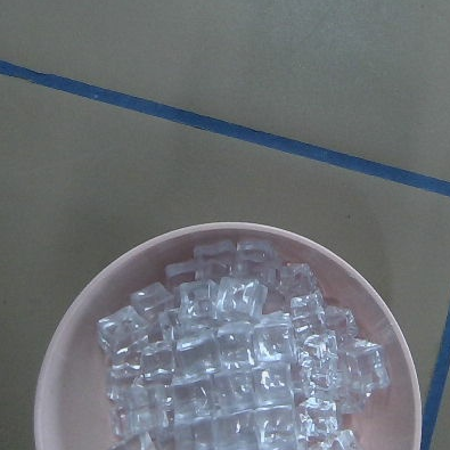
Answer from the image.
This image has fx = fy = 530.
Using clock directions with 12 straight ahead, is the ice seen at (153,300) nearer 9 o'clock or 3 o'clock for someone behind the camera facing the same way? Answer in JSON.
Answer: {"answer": "9 o'clock"}
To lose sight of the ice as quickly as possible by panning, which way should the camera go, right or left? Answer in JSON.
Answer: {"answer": "right"}
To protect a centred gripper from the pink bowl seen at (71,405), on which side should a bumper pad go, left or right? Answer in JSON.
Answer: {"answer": "left"}
